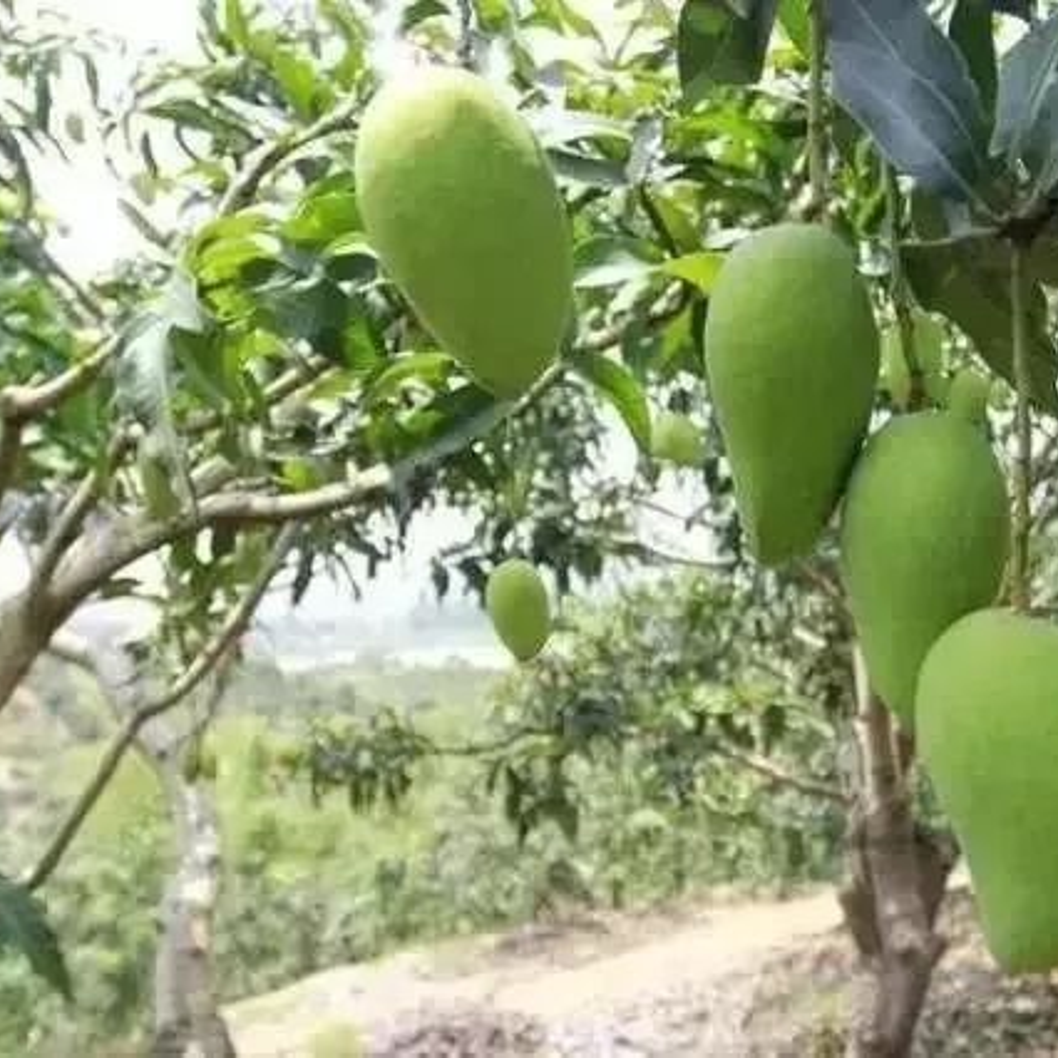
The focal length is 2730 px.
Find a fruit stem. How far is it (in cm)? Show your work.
Location: (1024, 433)
Opposite edges: (1019, 239), (1024, 607)
Apparent size = sqrt((1024 - 1019)^2 + (607 - 239)^2) = 368 px
Real size ≈ 13.2 cm
Depth = focal length * real size / apparent size = 2730 * 13.2 / 368 = 97.9 cm
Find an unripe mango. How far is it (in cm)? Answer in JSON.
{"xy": [1036, 783], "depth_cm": 93.3}
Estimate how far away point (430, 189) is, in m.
1.050
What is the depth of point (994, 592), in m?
1.002
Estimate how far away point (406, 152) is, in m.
1.060
